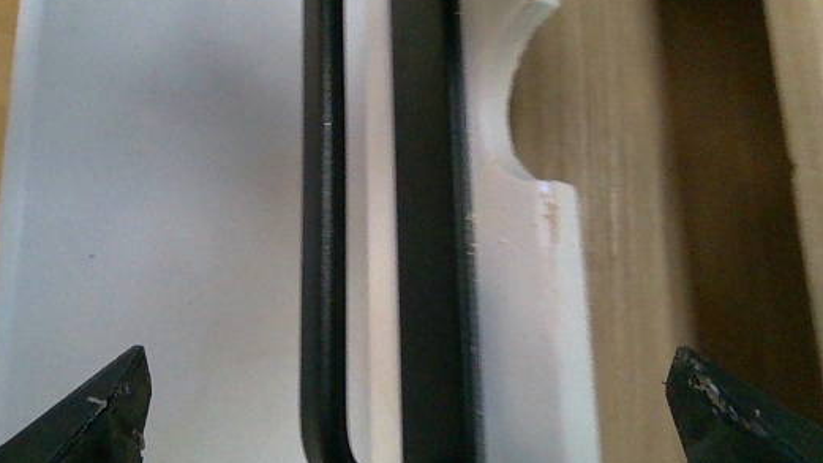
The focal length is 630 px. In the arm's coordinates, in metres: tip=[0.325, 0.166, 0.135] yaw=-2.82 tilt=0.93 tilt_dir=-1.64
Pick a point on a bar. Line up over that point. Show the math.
Bar: at (321, 184)
Going straight down, the gripper lands at: (304, 377)
Error right in the picture: about 0.001 m
Error up in the picture: about 0.042 m
Picture right, in the arm's axes = (cos(yaw), sin(yaw)) = (cos(-2.82), sin(-2.82)) = (-0.949, -0.316)
Picture up, in the arm's axes = (-sin(yaw), cos(yaw)) = (0.316, -0.949)
Move = error right * picture right + error up * picture up = 0.001 * (-0.949, -0.316) + 0.042 * (0.316, -0.949) = (0.012, -0.040) m
Target = tip + move = (0.325, 0.166) + (0.012, -0.040) = (0.337, 0.126) m
Length of the move = sqrt(0.012^2 + (-0.040)^2) = 0.042 m
Lined up before moving (within 0.02 m)? 0.042 >= 0.02, so no
